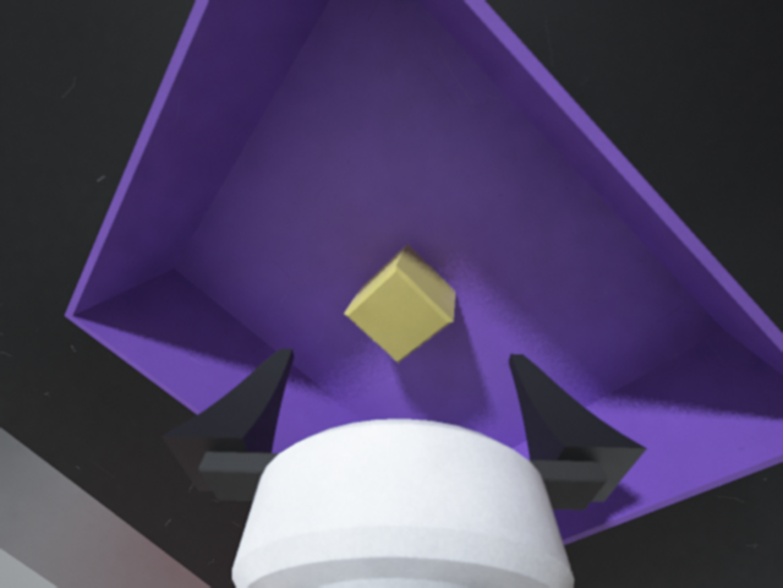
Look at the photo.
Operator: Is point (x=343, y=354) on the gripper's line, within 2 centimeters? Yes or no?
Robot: no
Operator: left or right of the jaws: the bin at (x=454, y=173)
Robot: right
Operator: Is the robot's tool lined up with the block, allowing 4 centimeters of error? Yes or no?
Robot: yes
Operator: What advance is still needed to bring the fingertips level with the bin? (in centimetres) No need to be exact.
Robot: 4
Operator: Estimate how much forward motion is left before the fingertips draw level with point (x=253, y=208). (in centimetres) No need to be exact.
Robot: 5
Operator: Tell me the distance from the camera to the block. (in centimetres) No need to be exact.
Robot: 14
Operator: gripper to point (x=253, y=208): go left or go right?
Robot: left
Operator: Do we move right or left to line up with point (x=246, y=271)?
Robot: left
